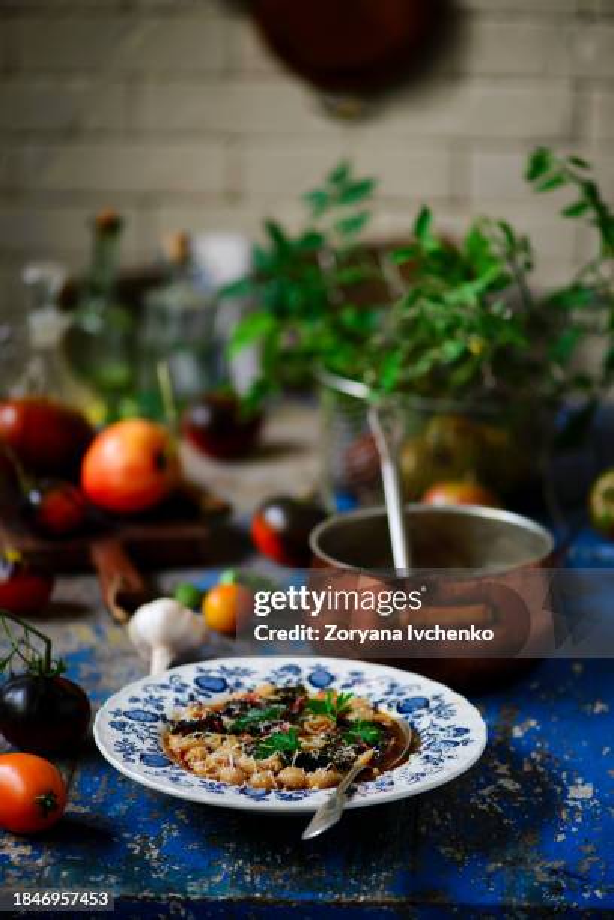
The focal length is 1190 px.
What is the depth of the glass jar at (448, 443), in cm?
135.6
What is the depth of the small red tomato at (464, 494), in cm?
129.6
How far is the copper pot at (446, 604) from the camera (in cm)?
97.1
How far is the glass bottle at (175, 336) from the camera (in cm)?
186.3
